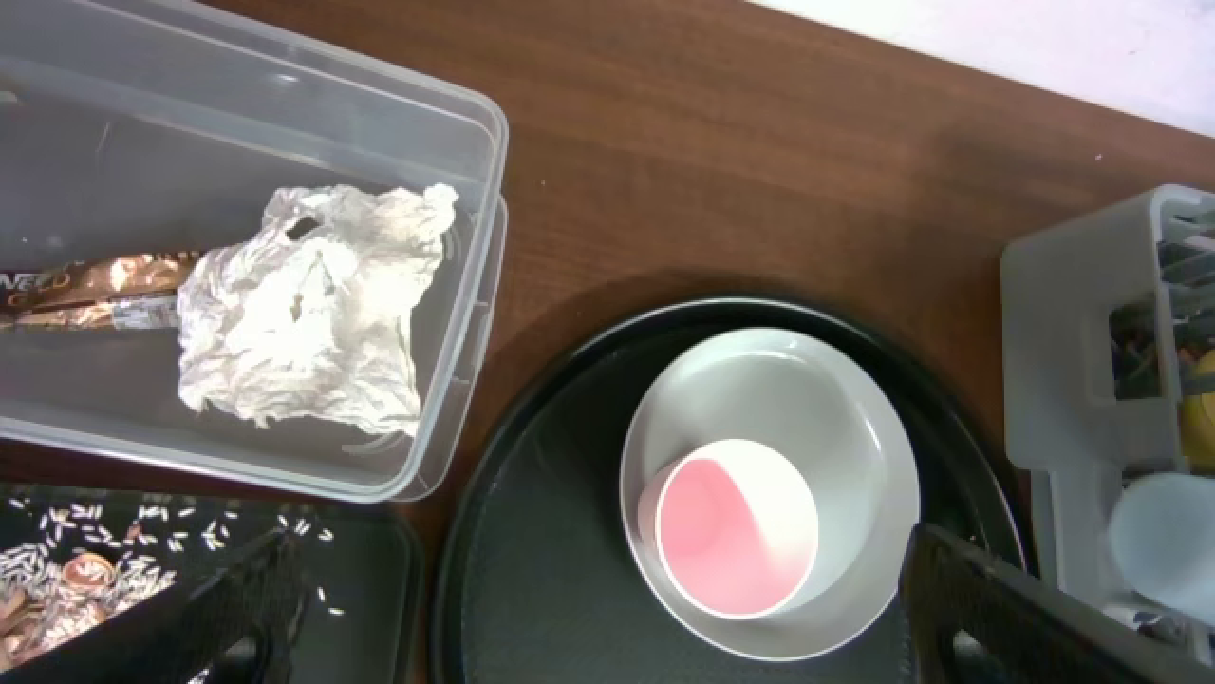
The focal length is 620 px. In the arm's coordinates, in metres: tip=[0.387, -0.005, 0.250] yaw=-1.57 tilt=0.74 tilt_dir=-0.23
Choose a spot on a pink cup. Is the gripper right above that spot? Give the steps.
Pink cup: pixel (728, 513)
Where the gripper would land: (512, 520)
Error right in the picture ≈ 0.095 m
Error up in the picture ≈ 0.005 m
Picture right, in the arm's axes = (cos(yaw), sin(yaw)) = (cos(-1.57), sin(-1.57)) = (0.001, -1.000)
Picture up, in the arm's axes = (-sin(yaw), cos(yaw)) = (1.000, 0.001)
Move = error right × picture right + error up × picture up = 0.095 × (0.001, -1.000) + 0.005 × (1.000, 0.001) = (0.005, -0.095) m
New position = tip + move = (0.387, -0.005) + (0.005, -0.095) = (0.392, -0.100) m
Length of the move = √(0.005² + (-0.095)²) = 0.095 m
Lined up (within 0.02 m)? 0.095 ≥ 0.02, so no
